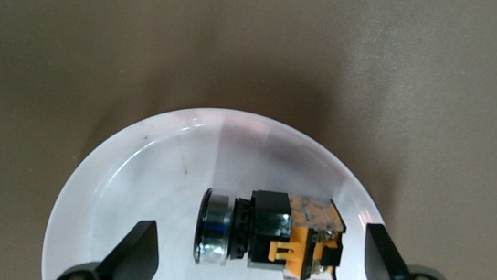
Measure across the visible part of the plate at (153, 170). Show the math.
Physical size ≈ 16.7 cm
Edges: (50, 215), (380, 215)
Size in pixels = 380 - 50 = 330 px
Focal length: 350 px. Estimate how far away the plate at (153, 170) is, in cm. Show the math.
Depth = focal length · physical size / size in pixels = 350 · 16.7 / 330 = 17.7 cm
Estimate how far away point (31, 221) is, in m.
0.206
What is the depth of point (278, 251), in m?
0.160
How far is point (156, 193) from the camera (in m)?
0.195
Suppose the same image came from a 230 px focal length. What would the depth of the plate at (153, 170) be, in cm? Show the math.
Depth = focal length · physical size / size in pixels = 230 · 16.7 / 330 = 11.6 cm
